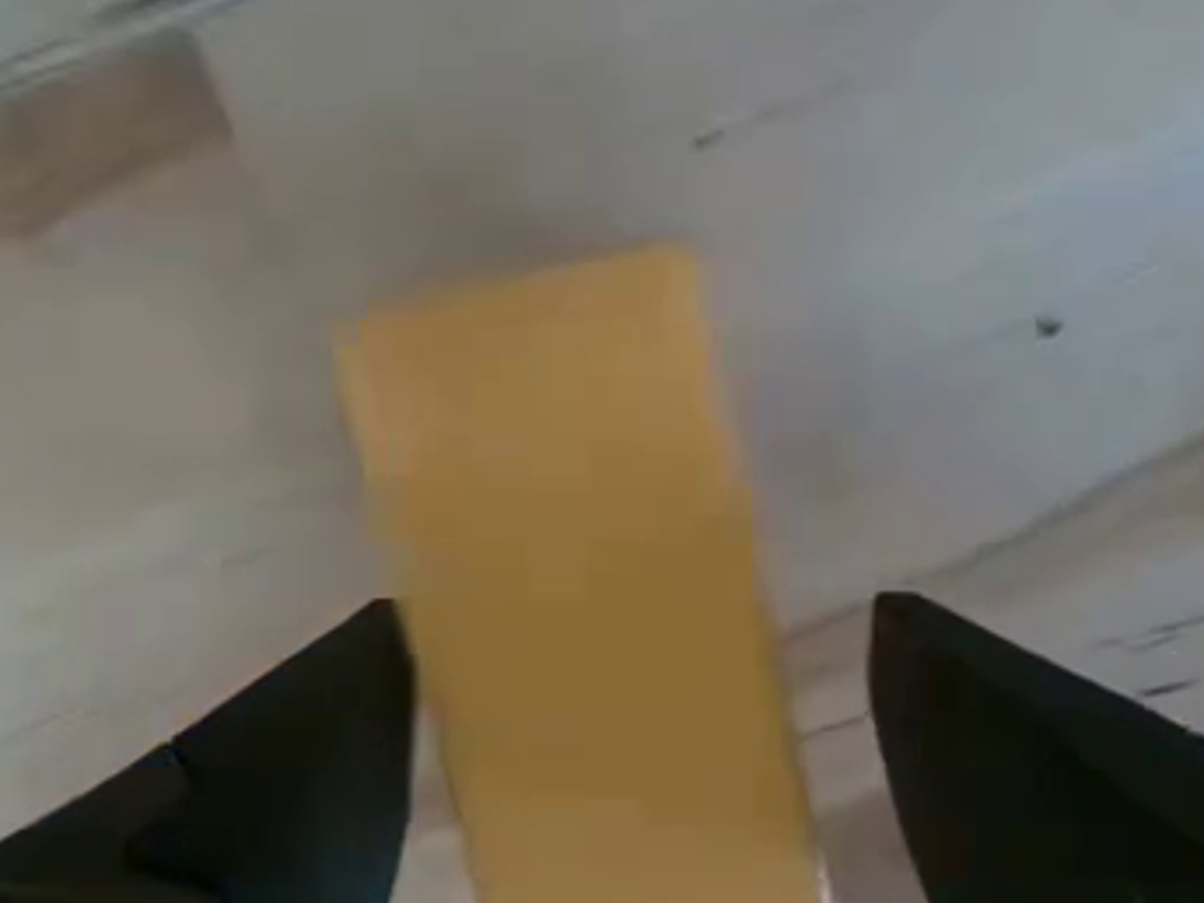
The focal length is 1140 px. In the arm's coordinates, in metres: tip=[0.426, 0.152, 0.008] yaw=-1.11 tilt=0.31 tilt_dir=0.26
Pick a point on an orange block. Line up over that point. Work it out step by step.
Orange block: at (579, 621)
Spot straight below the gripper: (661, 641)
Offset right in the picture ≈ -0.009 m
Offset up in the picture ≈ 0.004 m
Picture right, in the arm's axes = (cos(yaw), sin(yaw)) = (cos(-1.11), sin(-1.11)) = (0.445, -0.896)
Picture up, in the arm's axes = (-sin(yaw), cos(yaw)) = (0.896, 0.445)
Move = offset right × picture right + offset up × picture up = -0.009 × (0.445, -0.896) + 0.004 × (0.896, 0.445) = (0.000, 0.010) m
Target = tip + move = (0.426, 0.152) + (0.000, 0.010) = (0.426, 0.162) m
Length of the move = √(0.000² + 0.010²) = 0.010 m
Lined up to begin with (within 0.02 m)? 0.010 < 0.02, so yes
